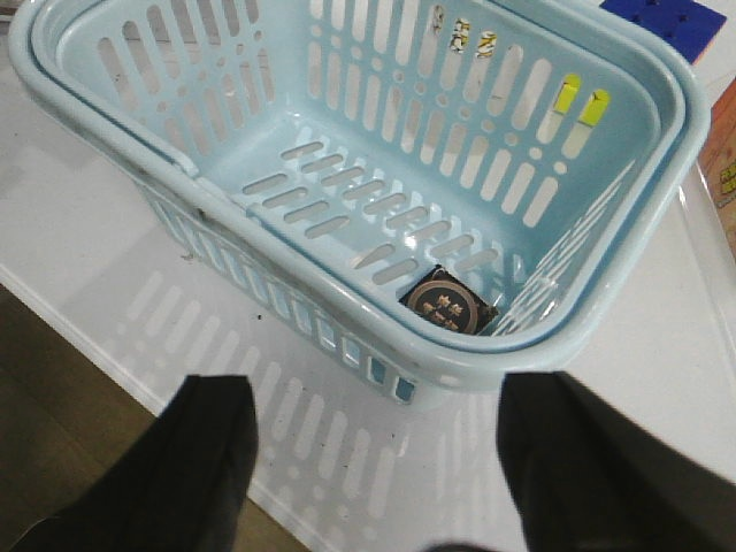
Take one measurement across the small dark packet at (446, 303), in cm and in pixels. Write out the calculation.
True size ~ 5.3 cm
Endpoints: (419, 282), (481, 330)
Size in pixels = sqrt((481 - 419)**2 + (330 - 282)**2) = 78 px
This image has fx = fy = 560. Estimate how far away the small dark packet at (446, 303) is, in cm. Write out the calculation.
Distance from the camera = focal length * true size / size in pixels = 560 * 5.3 / 78 = 38.1 cm
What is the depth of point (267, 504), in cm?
35.4
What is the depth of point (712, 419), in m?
0.396
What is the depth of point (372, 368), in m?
0.348
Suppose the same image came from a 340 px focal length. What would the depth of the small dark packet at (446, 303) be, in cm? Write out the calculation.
Distance from the camera = focal length * true size / size in pixels = 340 * 5.3 / 78 = 23.1 cm
